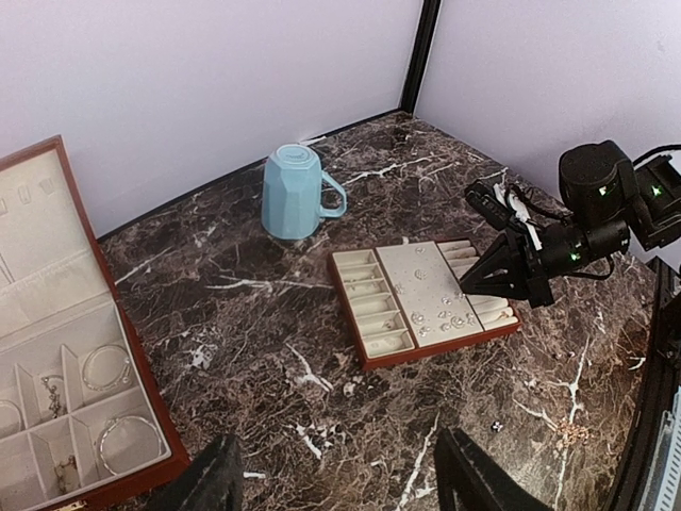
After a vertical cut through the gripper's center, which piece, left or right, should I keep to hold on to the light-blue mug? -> left
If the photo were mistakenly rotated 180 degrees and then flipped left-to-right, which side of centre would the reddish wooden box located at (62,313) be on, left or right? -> left
